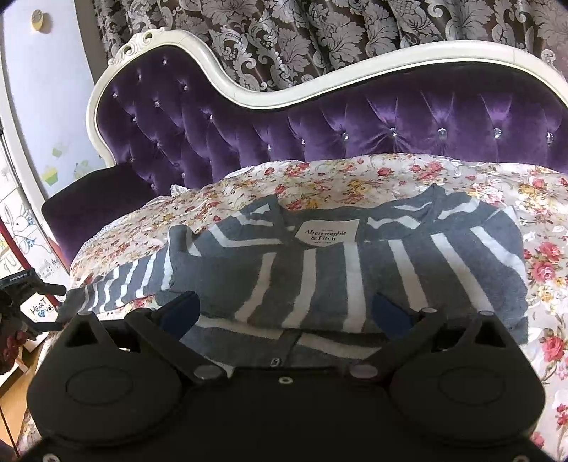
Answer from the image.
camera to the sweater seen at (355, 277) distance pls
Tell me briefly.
It's 0.197 m away.
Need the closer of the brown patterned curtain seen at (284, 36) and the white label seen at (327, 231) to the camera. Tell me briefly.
Pretty sure it's the white label.
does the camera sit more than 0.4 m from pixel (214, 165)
yes
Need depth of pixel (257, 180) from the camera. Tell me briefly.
It's roughly 0.526 m from the lens.
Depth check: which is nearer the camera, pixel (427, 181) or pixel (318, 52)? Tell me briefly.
Pixel (427, 181), I think.
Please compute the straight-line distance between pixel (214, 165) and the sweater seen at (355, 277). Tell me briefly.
0.561 m or so.
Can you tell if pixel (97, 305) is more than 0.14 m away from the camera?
yes
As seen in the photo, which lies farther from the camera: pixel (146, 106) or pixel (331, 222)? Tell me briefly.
Pixel (146, 106) is more distant.
